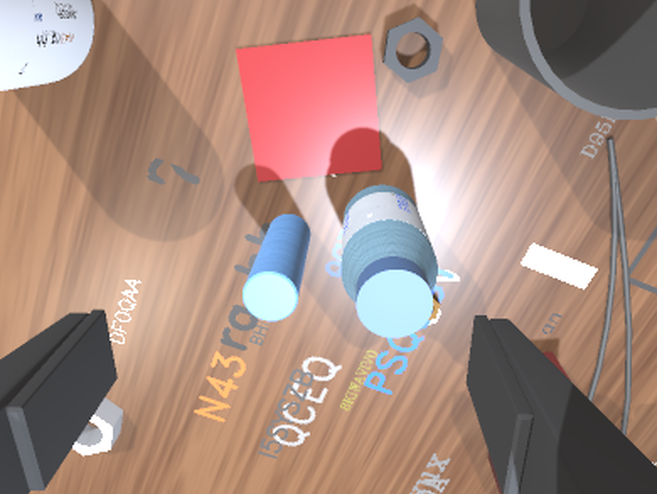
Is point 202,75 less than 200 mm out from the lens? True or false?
false
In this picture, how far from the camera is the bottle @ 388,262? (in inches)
~8.3 in
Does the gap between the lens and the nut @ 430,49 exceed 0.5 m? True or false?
false
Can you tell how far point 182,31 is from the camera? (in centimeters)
~26.9 cm
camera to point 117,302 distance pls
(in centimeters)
~32.6 cm
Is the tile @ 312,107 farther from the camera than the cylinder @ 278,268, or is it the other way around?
the tile
